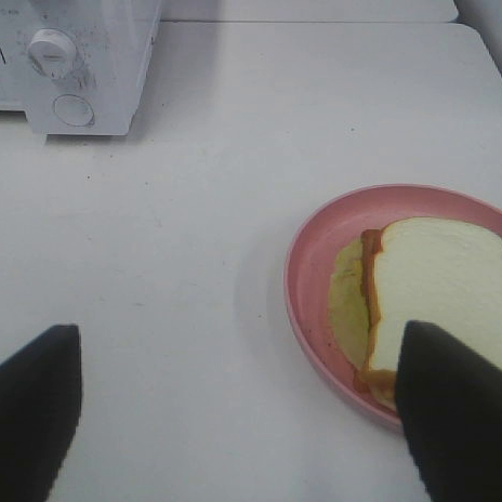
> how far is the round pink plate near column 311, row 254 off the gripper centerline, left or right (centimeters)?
6.2 cm right.
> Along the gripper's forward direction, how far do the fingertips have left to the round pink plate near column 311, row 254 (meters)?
0.284 m.
